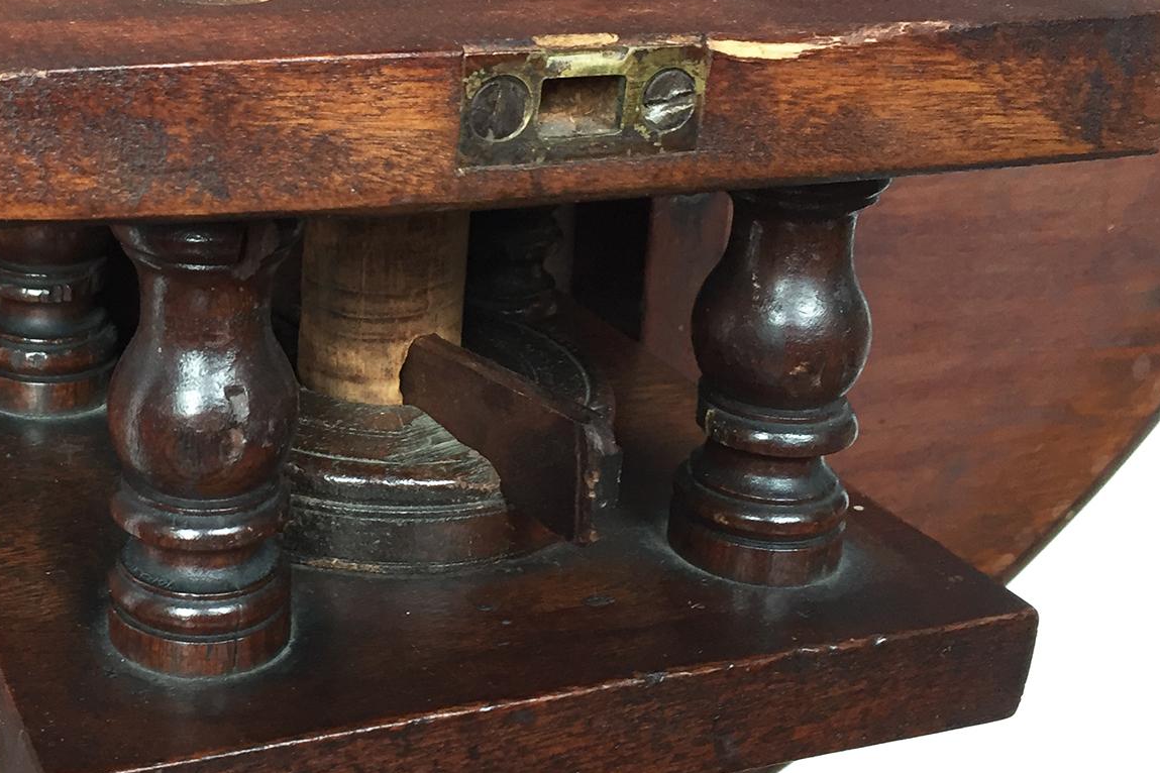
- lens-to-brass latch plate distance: 467 mm.
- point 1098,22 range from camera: 492 mm.
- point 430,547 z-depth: 570 mm.
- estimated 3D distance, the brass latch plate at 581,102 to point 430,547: 136 mm.
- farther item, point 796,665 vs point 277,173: Point 796,665.
